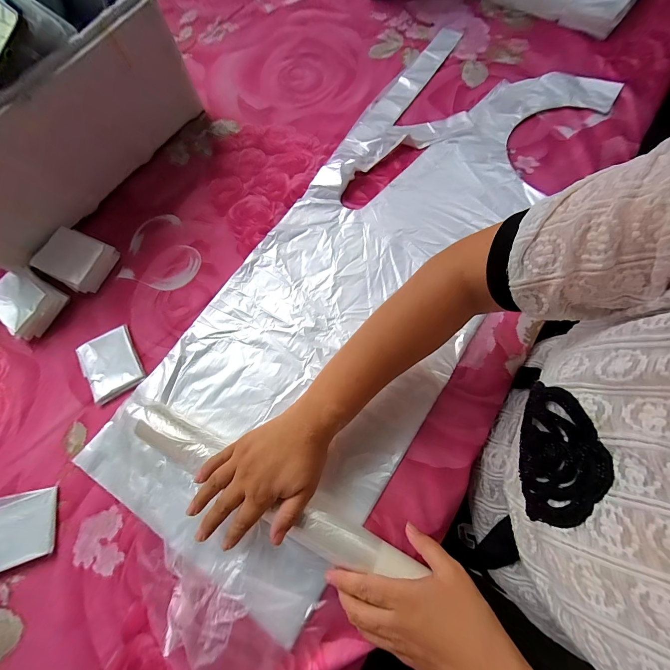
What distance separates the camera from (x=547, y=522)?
21.8 centimetres

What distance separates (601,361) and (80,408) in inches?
20.89

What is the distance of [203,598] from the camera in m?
0.28

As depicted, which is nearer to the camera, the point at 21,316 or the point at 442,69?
the point at 21,316

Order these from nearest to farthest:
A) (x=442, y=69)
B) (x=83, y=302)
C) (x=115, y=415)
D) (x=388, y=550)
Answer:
(x=388, y=550)
(x=115, y=415)
(x=83, y=302)
(x=442, y=69)

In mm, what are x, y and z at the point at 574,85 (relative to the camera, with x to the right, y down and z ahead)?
(374, -389, 474)

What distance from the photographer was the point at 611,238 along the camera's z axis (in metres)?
0.18

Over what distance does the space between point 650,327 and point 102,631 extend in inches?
20.84

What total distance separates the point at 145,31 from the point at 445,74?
44.9 centimetres

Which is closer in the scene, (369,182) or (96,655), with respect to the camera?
(96,655)

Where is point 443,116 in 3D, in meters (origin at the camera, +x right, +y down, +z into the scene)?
(0.173, -0.349, 0.485)

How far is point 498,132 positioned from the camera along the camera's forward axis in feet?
1.53

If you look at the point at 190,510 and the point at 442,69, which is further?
the point at 442,69

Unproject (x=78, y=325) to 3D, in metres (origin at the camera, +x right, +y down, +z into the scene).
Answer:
(-0.343, -0.012, 0.405)

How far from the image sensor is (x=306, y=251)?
0.42 m

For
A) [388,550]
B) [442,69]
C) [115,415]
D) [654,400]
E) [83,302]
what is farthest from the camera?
[442,69]

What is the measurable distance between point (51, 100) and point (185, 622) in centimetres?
57.0

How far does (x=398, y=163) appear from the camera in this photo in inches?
18.32

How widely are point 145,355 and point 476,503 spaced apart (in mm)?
445

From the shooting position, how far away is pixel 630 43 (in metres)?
0.50

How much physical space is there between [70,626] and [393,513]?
0.34m

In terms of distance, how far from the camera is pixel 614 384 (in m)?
0.20

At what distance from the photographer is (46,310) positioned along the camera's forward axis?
39.1cm
